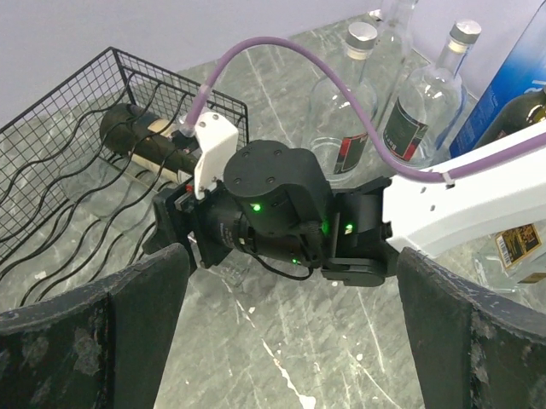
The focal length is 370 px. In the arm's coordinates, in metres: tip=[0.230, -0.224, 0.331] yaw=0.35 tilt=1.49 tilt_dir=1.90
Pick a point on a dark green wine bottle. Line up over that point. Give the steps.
Dark green wine bottle: pixel (535, 106)
Going straight down, the gripper lands at: (260, 383)
Error right in the image: about 0.276 m
Error up in the image: about 0.255 m
Image right, in the arm's axes = (cos(yaw), sin(yaw)) = (cos(0.35), sin(0.35)) = (0.939, 0.343)
Image up, in the arm's axes = (-sin(yaw), cos(yaw)) = (-0.343, 0.939)
Move = error right * image right + error up * image up = 0.276 * (0.939, 0.343) + 0.255 * (-0.343, 0.939) = (0.172, 0.334) m
New position = tip + move = (0.230, -0.224) + (0.172, 0.334) = (0.402, 0.110) m
Length of the move = sqrt(0.172^2 + 0.334^2) = 0.376 m
Lined up before moving (within 0.02 m)? 0.376 >= 0.02, so no
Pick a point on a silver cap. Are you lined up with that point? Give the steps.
Silver cap: pixel (362, 34)
Going straight down, the gripper lands at: (260, 383)
Error right in the image: about 0.075 m
Error up in the image: about 0.309 m
Image right, in the arm's axes = (cos(yaw), sin(yaw)) = (cos(0.35), sin(0.35)) = (0.939, 0.343)
Image up, in the arm's axes = (-sin(yaw), cos(yaw)) = (-0.343, 0.939)
Move = error right * image right + error up * image up = 0.075 * (0.939, 0.343) + 0.309 * (-0.343, 0.939) = (-0.036, 0.316) m
New position = tip + move = (0.230, -0.224) + (-0.036, 0.316) = (0.194, 0.092) m
Length of the move = sqrt((-0.036)^2 + 0.316^2) = 0.318 m
Lined up (within 0.02 m)? 0.318 >= 0.02, so no
